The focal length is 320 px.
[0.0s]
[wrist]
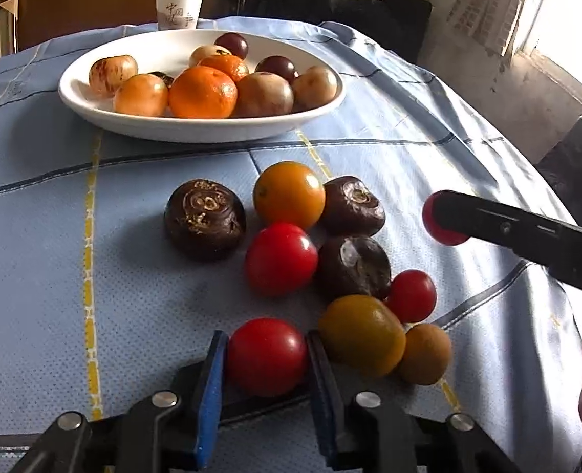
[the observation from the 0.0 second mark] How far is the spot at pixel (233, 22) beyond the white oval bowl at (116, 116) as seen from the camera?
31.2 centimetres more distance.

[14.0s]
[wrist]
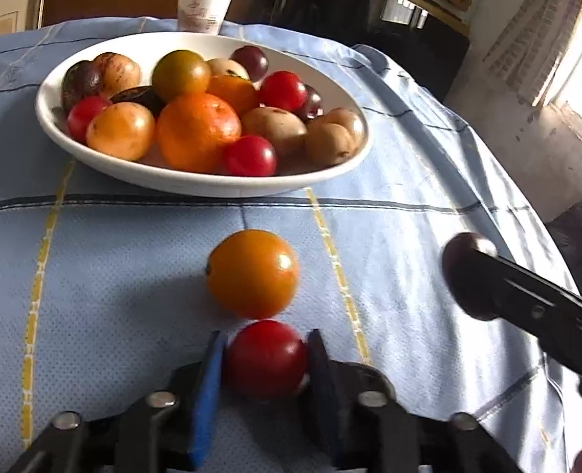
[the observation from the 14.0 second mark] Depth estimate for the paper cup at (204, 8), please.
Around 31.0 centimetres.

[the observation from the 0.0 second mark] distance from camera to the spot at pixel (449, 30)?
122.0 centimetres, roughly.

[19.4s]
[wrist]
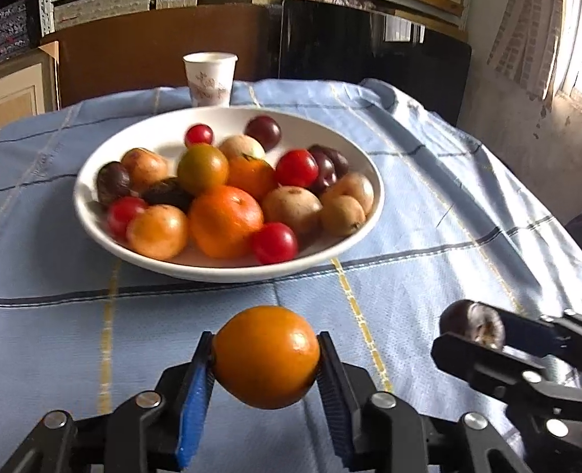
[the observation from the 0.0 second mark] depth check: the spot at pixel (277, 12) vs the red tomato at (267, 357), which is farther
I think the spot at pixel (277, 12).

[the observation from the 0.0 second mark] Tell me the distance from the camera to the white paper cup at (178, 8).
I'd say 33.6 centimetres.

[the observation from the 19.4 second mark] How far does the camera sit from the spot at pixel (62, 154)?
The spot at pixel (62, 154) sits about 31.3 centimetres away.

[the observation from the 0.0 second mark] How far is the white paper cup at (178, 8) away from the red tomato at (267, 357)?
I get 45.5 centimetres.

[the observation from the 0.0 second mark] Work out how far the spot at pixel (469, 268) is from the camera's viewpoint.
Estimated at 19.7 centimetres.

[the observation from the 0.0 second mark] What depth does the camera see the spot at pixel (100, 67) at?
19.8 centimetres, roughly.

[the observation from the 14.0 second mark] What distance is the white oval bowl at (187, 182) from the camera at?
Close to 13.7 centimetres.

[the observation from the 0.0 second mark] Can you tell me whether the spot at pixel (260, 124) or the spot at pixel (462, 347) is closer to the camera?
The nearer one is the spot at pixel (462, 347).

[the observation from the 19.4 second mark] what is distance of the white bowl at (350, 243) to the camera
Roughly 19.5 centimetres.

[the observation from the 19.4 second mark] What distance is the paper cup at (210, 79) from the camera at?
It's about 37.6 centimetres away.

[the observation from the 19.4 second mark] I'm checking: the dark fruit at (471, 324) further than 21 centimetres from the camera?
no

